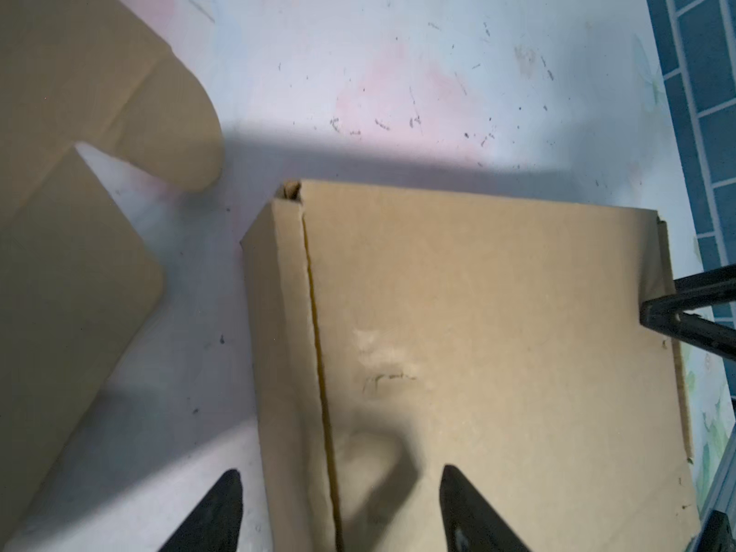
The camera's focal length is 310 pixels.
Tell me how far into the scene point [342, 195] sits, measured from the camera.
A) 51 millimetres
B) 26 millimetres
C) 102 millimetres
C
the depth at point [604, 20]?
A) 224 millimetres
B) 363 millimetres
B
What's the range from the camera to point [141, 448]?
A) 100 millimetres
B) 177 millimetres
A
